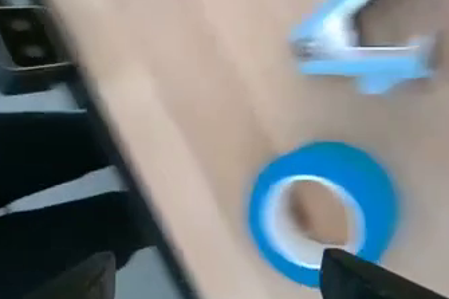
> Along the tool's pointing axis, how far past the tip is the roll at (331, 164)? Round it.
7 cm
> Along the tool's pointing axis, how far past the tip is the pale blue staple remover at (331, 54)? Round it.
8 cm
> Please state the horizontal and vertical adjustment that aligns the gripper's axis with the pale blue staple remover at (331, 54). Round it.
Right by 5 cm, up by 5 cm
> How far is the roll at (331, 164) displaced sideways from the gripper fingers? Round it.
Right by 5 cm
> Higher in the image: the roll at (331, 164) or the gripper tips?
The roll at (331, 164)
